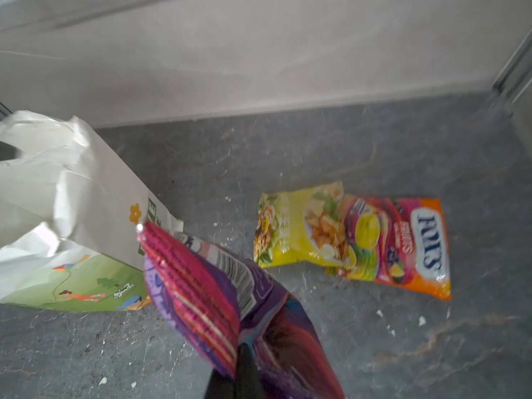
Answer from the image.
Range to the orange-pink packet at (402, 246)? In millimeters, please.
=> 314
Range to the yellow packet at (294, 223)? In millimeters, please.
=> 353
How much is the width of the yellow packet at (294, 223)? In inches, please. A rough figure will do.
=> 5
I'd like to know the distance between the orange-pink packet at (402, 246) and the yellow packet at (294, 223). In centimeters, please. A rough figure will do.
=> 14
